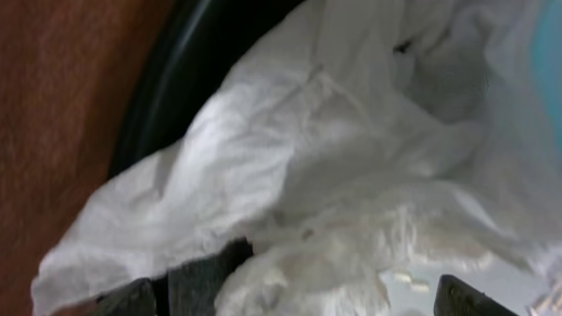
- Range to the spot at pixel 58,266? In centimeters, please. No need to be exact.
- Its depth is about 10cm.
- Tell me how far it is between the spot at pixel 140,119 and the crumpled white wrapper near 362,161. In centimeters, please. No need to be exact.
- They're about 7cm apart.
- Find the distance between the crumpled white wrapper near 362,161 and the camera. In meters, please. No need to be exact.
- About 0.11m from the camera.
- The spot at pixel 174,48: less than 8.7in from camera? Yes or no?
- Yes
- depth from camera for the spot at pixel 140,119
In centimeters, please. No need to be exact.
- Roughly 11cm from the viewpoint.
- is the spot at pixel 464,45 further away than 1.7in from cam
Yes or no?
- Yes
